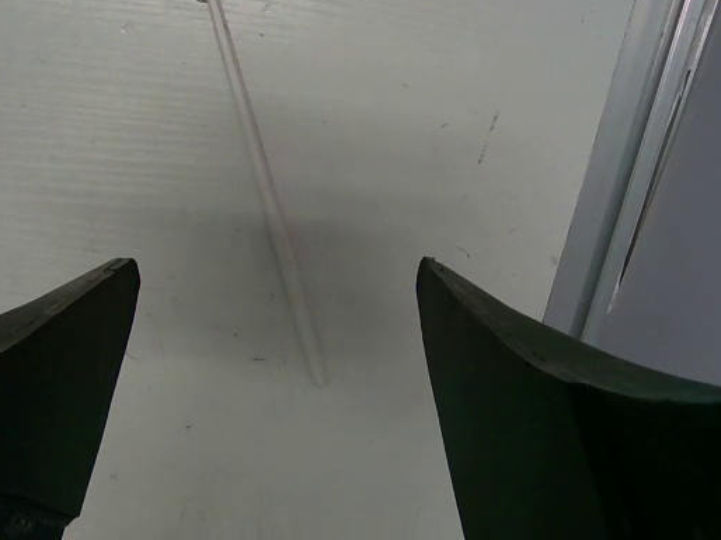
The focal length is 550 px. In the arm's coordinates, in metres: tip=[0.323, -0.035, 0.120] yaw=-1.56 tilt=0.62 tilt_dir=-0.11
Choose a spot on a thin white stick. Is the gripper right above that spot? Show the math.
Thin white stick: at (309, 342)
Going straight down, the gripper lands at: (264, 182)
Gap right in the picture ≈ 0.022 m
Gap up in the picture ≈ -0.085 m
Picture right, in the arm's axes = (cos(yaw), sin(yaw)) = (cos(-1.56), sin(-1.56)) = (0.011, -1.000)
Picture up, in the arm's axes = (-sin(yaw), cos(yaw)) = (1.000, 0.011)
Move = gap right · picture right + gap up · picture up = 0.022 · (0.011, -1.000) + (-0.085) · (1.000, 0.011) = (-0.085, -0.023) m
New position = tip + move = (0.323, -0.035) + (-0.085, -0.023) = (0.238, -0.058) m
Distance to move = √((-0.085)² + (-0.023)²) = 0.088 m
Lined up (within 0.02 m)? 0.088 ≥ 0.02, so no
